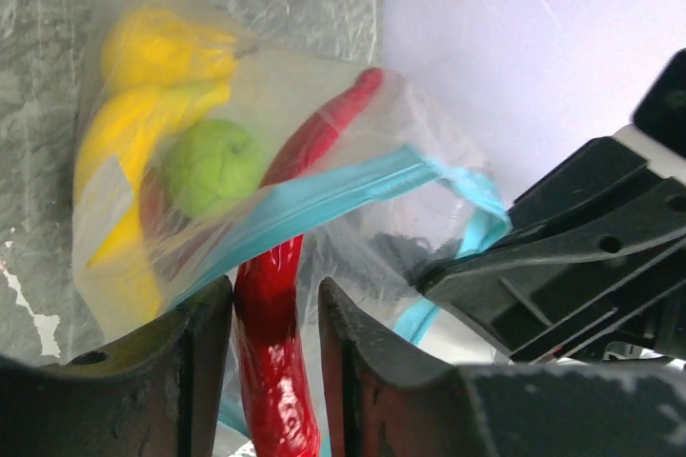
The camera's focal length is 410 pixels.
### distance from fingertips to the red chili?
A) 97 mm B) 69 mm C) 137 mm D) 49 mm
D

